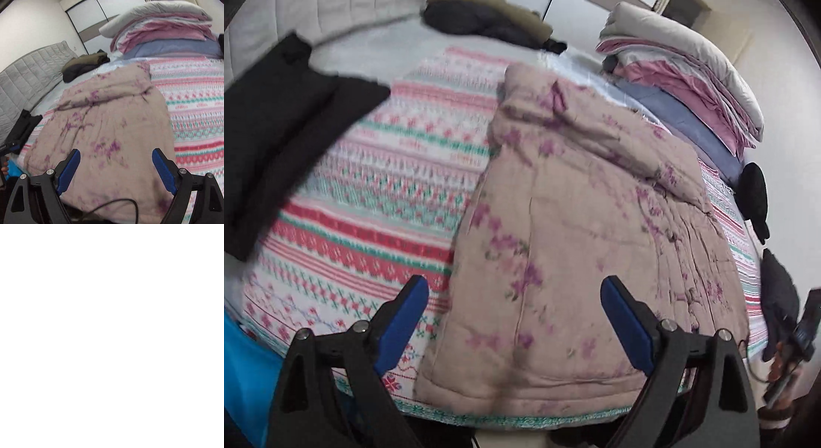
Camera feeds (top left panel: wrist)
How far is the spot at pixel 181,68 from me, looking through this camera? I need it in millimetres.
473 mm
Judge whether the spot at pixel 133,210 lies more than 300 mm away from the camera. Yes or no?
No
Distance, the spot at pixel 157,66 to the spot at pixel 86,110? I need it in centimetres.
50.9 cm
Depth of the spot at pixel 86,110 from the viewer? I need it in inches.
17.2 in
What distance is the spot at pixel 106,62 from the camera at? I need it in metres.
1.092 m
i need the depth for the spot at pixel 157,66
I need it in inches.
23.2 in
